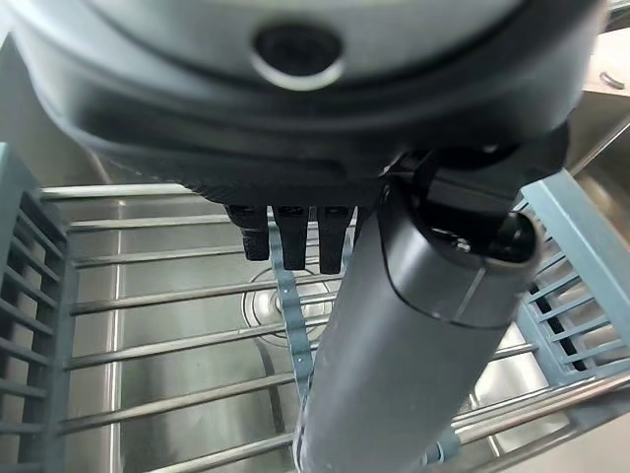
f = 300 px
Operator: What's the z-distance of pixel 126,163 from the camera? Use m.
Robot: Roughly 0.065 metres
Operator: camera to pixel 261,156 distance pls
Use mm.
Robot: Roughly 62 millimetres
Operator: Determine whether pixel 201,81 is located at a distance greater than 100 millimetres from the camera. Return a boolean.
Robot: False
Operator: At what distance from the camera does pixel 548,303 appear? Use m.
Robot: Roughly 0.237 metres
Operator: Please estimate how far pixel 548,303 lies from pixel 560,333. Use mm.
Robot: Roughly 24 millimetres
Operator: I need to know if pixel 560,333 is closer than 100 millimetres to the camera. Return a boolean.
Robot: False
